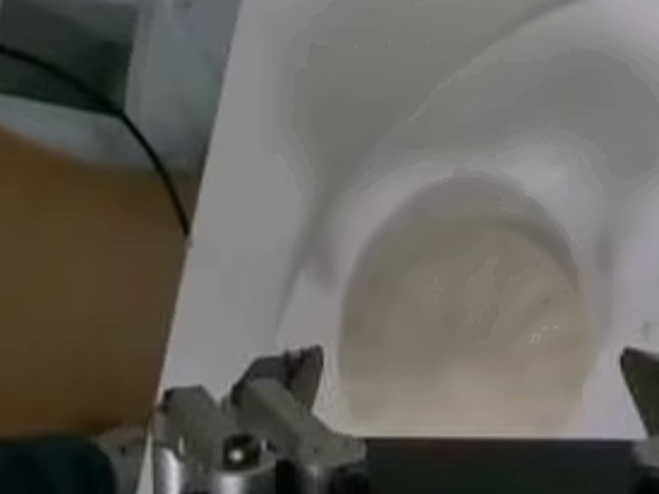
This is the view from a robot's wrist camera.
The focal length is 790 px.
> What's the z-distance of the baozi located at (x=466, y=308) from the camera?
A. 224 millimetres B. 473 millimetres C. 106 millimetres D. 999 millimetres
A
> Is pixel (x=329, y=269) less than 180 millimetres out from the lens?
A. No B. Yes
A
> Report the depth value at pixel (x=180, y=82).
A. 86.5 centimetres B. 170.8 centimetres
A
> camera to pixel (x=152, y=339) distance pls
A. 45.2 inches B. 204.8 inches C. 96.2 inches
A
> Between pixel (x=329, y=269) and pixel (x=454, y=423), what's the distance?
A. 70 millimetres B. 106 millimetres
A
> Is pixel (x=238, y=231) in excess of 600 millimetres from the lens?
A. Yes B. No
B
